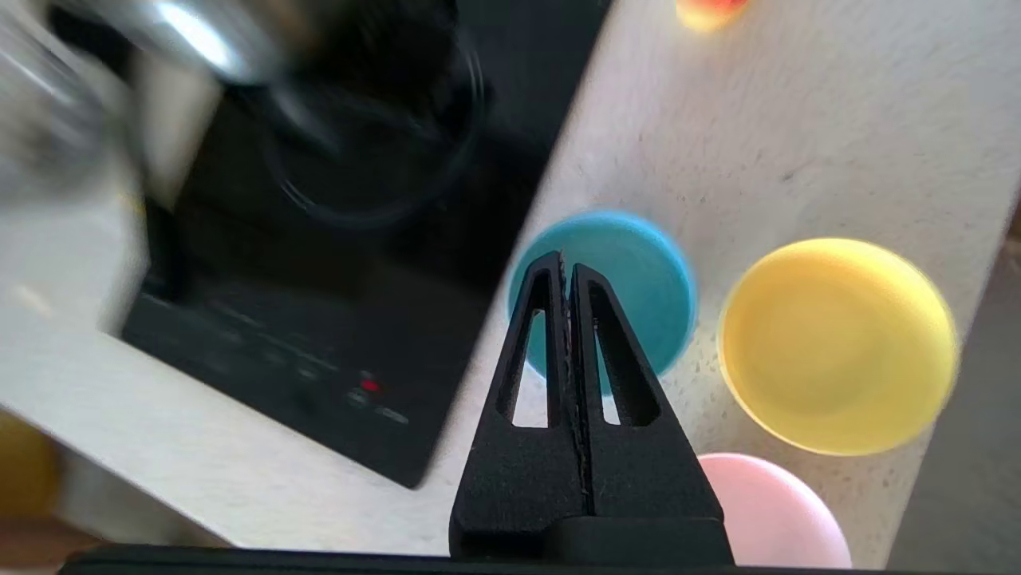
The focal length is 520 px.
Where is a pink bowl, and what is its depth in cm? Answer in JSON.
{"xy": [778, 511], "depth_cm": 30.7}
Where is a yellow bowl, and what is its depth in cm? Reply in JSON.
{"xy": [838, 343], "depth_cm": 32.5}
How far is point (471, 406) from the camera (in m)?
0.368
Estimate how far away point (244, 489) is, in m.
0.386
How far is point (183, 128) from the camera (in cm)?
41.3
